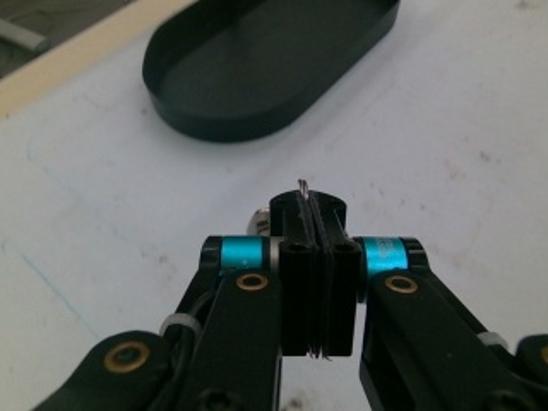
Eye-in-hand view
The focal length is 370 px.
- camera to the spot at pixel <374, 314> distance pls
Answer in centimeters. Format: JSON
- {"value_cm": 7.2}
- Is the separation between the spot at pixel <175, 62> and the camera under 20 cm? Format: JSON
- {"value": false}
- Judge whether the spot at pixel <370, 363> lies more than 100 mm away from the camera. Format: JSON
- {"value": false}
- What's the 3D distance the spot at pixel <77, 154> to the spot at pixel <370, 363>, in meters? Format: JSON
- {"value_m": 0.296}
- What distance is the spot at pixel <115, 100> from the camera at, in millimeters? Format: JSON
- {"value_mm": 331}
